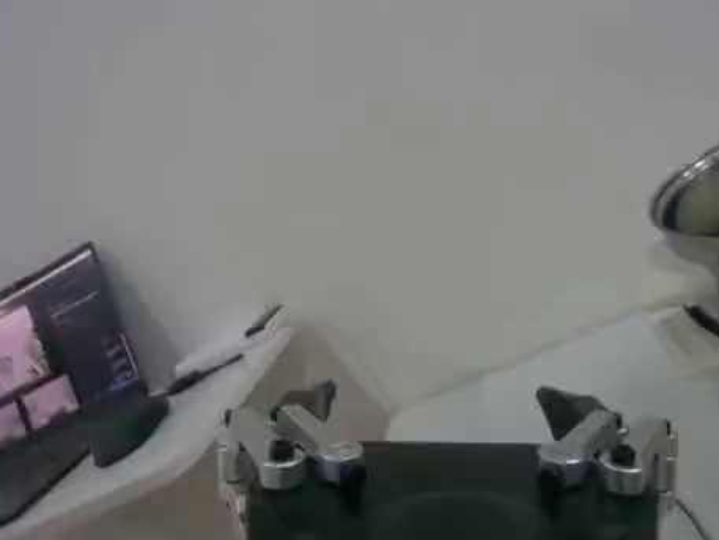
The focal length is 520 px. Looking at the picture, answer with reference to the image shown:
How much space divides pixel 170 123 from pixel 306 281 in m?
0.30

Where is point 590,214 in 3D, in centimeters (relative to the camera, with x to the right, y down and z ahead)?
(31.3, -7.4, 67.1)

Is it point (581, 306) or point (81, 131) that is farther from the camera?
point (81, 131)

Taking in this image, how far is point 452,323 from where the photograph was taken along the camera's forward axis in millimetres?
760

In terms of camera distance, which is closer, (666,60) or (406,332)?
(666,60)

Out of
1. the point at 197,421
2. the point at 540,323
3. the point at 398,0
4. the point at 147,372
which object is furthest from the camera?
the point at 147,372

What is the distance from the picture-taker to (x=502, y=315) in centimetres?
73.8

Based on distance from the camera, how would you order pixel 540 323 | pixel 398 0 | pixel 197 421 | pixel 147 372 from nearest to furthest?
1. pixel 197 421
2. pixel 398 0
3. pixel 540 323
4. pixel 147 372

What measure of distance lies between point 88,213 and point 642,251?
0.83m

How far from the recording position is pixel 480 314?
745 millimetres

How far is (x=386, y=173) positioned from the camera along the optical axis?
72.2 cm

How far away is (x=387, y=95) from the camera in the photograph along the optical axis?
0.69m

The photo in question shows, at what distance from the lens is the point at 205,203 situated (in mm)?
801

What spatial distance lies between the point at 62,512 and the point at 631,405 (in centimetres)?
58.4

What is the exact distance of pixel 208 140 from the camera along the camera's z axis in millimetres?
772

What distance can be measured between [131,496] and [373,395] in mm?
394

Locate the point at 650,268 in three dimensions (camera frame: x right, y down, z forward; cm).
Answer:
(20.0, -0.1, 33.6)

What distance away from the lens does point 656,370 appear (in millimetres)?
550

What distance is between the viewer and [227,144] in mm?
767

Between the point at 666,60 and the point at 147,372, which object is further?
the point at 147,372

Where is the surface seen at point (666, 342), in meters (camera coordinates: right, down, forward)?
(0.234, 0.055, 0.374)

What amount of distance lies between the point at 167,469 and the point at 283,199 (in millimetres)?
399

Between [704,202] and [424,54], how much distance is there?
39.9 centimetres
